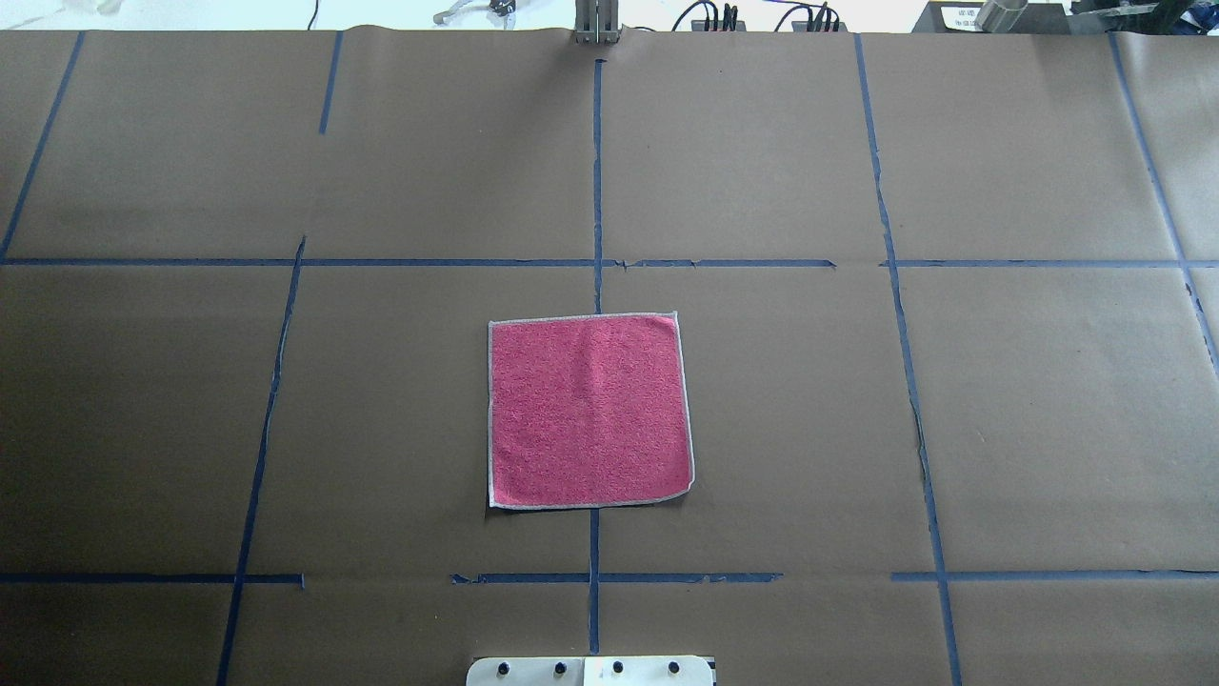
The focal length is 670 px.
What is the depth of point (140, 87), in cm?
98.9
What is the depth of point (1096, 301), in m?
0.886
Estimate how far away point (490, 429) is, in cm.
81.4
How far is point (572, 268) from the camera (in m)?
0.891
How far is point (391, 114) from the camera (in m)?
0.980
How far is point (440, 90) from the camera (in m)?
0.992
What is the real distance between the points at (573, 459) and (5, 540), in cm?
65.3
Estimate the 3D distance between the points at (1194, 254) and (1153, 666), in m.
0.542
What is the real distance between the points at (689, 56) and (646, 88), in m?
0.090
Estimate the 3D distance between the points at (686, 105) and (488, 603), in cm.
73.1
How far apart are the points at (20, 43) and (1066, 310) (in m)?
1.573
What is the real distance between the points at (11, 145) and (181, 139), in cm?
22.9
